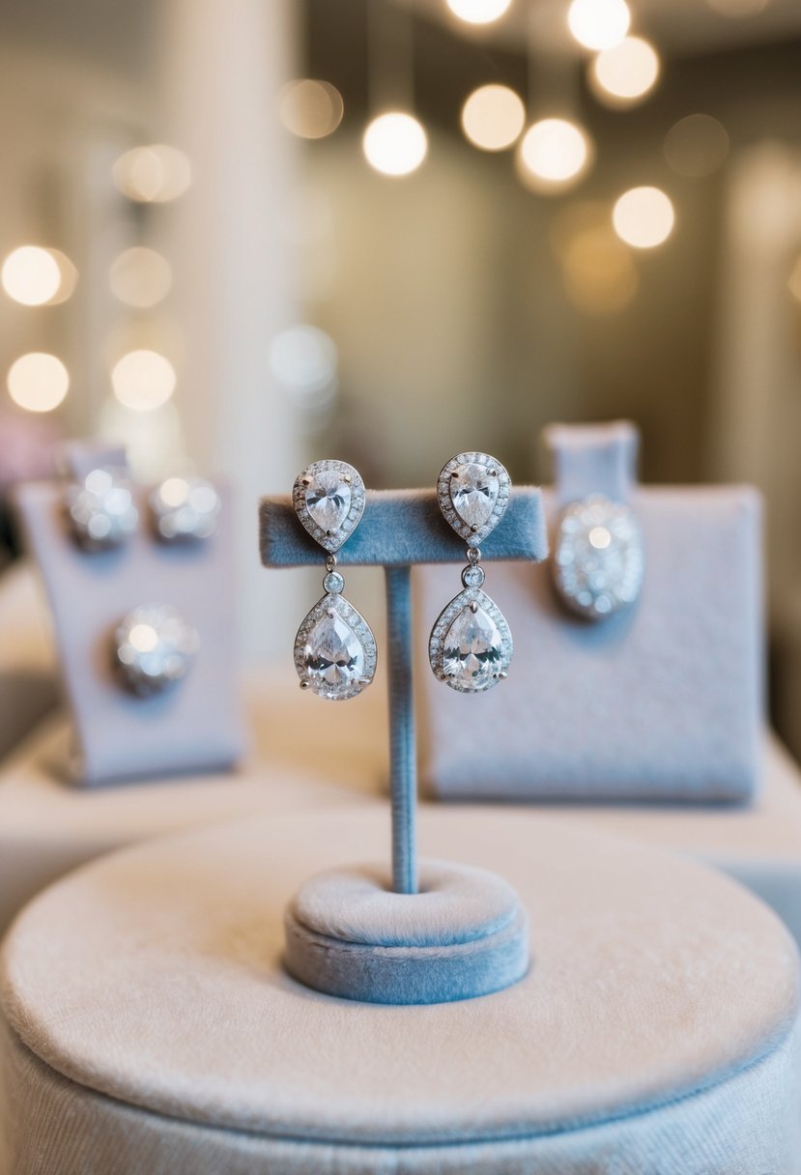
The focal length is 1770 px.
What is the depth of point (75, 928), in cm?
25.8
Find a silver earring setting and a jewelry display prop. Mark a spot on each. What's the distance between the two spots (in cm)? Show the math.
Silver earring setting: pixel (472, 610), depth ≈ 23.5 cm
Jewelry display prop: pixel (436, 898), depth ≈ 24.4 cm
Difference across the image ≈ 4.0 cm
Depth difference = 24.4 - 23.5 = 0.9 cm
Straight-line distance = sqrt(difference across the image^2 + depth difference^2) = sqrt(4.0^2 + 0.9^2) = 4.1 cm
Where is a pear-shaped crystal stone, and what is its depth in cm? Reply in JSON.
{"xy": [332, 657], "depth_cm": 23.4}
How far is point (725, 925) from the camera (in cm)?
25.6
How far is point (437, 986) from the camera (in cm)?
23.5
